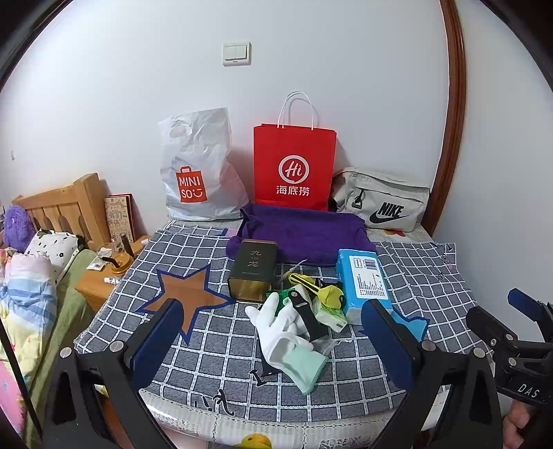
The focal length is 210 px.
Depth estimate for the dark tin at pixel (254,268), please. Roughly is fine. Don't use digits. Thirty-eight centimetres.
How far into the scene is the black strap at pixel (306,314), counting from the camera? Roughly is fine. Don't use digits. Thirty-one centimetres.
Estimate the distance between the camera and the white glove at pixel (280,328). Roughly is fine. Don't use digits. Twenty-nine centimetres.
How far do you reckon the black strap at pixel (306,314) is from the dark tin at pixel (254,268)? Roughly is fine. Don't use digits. Thirteen centimetres.
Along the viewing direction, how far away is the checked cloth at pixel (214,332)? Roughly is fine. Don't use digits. Thirty-three centimetres.
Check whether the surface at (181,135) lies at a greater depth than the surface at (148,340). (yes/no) Yes.
